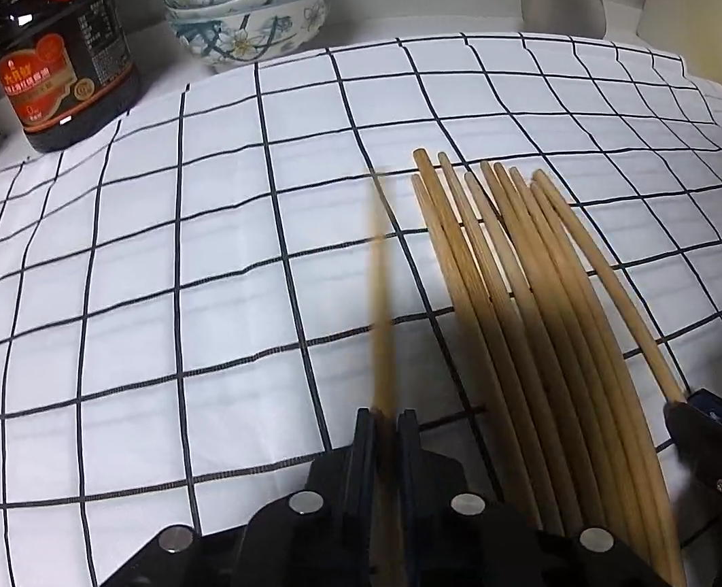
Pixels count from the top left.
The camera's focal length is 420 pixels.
**Question:** For this photo, is the point at (304, 347) or the point at (708, 257) closer to the camera?
**Answer:** The point at (304, 347)

**Question:** For this photo, is the point at (485, 115) or the point at (606, 476) closer to the camera?
**Answer:** The point at (606, 476)

**Question:** For this photo, is the point at (389, 156) or the point at (206, 303) closer to the camera?
**Answer:** The point at (206, 303)

**Question:** the camera and the point at (691, 483) more than 6 cm apart?
**Answer:** Yes

**Question:** What is the Euclidean distance between the point at (691, 483) and the point at (304, 347)?
**Answer:** 15.5 cm

